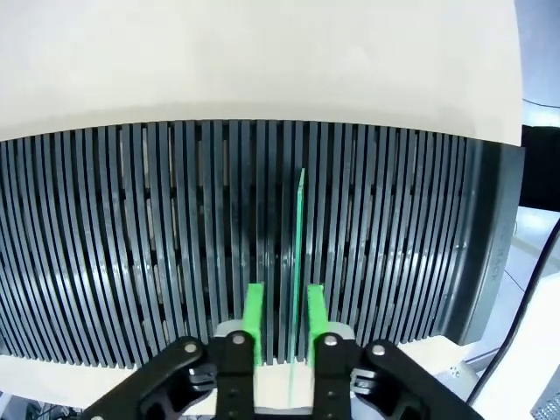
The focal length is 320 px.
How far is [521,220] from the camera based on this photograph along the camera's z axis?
4.508 ft

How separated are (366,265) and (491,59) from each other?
0.726 feet

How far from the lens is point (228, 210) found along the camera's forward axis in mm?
189

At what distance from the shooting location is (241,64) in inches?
7.16

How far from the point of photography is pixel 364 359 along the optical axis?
94 millimetres

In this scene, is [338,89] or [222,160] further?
[338,89]

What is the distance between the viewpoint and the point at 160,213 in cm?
17.8

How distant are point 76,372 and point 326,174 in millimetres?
274

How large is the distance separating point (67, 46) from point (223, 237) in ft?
0.56

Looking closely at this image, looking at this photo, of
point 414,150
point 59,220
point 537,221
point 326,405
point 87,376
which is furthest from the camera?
point 537,221

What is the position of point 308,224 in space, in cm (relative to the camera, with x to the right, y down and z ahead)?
(1.8, 0.4, 19.7)

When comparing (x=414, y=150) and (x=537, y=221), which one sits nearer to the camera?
(x=414, y=150)

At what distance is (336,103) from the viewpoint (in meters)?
0.20

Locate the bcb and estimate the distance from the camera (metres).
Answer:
[297, 236], 0.194 metres

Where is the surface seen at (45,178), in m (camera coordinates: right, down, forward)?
(-0.150, -0.025, 0.159)

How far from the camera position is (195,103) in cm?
18.4

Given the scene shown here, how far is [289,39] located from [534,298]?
45.5 centimetres

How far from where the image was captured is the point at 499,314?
1.48 metres
